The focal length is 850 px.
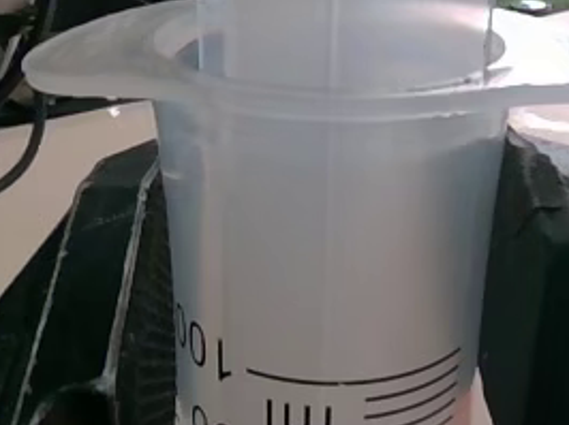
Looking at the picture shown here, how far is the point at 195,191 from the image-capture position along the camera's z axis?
0.08 metres

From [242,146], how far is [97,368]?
0.076ft

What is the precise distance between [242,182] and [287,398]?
0.02 meters

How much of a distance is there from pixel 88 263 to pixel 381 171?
2.6 centimetres

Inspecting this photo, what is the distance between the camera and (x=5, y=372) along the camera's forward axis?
63mm

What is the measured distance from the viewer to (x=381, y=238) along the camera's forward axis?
0.08m

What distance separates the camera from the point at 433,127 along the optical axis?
0.241ft

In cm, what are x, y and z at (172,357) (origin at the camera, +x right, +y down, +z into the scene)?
(-1.2, 1.5, 8.8)

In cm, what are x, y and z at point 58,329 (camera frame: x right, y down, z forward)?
(-1.7, 0.9, 6.6)

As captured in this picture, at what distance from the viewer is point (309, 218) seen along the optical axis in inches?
2.96

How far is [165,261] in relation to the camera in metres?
0.09

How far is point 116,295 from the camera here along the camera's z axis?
69 millimetres

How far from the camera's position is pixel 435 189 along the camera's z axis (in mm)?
76

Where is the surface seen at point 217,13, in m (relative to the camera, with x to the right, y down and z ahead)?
(-0.006, -0.018, 0.073)

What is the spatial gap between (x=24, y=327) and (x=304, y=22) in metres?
0.03

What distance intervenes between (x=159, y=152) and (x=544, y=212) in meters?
0.04

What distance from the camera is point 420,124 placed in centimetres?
7.3

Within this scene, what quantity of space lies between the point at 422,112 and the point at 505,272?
0.02 m
